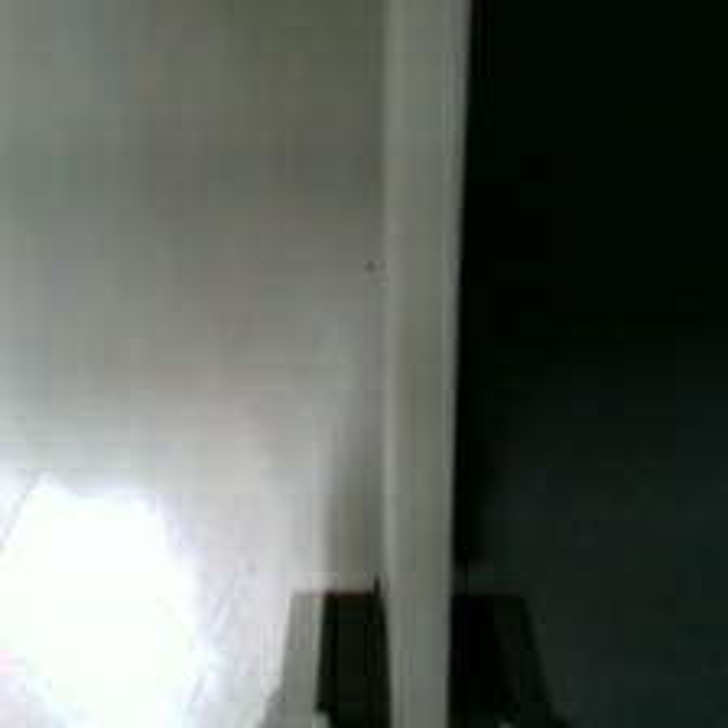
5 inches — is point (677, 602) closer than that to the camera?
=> Yes.
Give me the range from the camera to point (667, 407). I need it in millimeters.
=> 89 millimeters.
